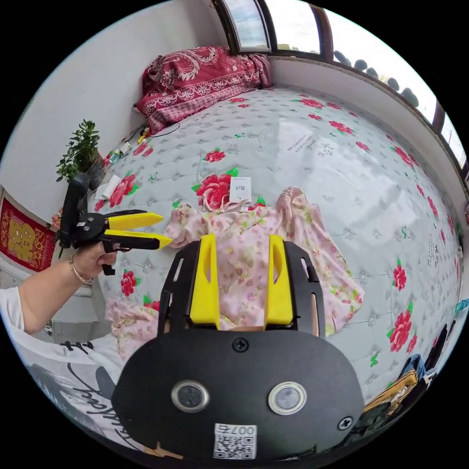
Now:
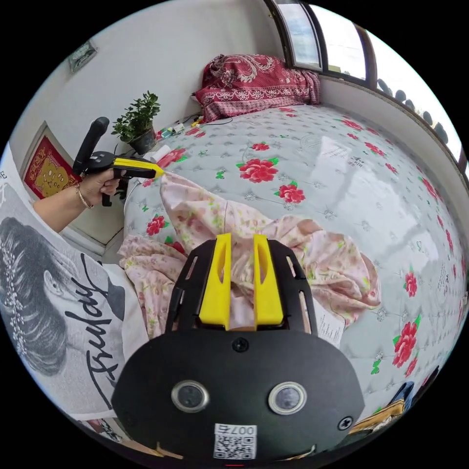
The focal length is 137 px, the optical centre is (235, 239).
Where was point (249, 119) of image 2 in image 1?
[198, 120]
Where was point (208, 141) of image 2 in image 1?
[157, 160]
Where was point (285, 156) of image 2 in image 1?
[245, 164]
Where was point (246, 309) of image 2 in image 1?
hidden
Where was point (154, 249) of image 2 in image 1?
[136, 315]
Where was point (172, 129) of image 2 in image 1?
[119, 151]
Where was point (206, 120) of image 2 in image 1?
[152, 132]
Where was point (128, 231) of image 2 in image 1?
[106, 293]
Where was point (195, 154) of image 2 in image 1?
[145, 181]
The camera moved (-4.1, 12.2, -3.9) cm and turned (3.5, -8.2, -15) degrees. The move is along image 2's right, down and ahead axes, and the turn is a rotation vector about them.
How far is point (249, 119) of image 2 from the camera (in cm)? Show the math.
In image 1: (198, 120)
Lens distortion: too large to triangulate
Estimated depth ≈ 74.3 cm
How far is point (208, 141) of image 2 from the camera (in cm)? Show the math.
In image 1: (157, 160)
Lens distortion: too large to triangulate
Estimated depth ≈ 65.1 cm
